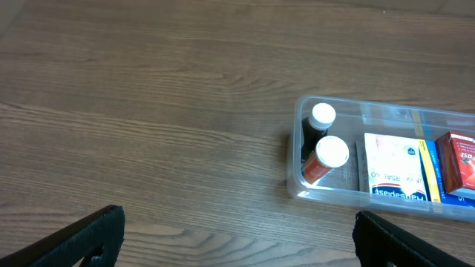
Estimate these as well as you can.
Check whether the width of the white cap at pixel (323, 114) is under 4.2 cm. yes
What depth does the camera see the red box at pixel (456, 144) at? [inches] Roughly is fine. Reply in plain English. The camera sees the red box at pixel (456, 144) at a depth of 13 in.
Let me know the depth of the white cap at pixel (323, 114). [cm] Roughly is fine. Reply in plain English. The white cap at pixel (323, 114) is at a depth of 30 cm.
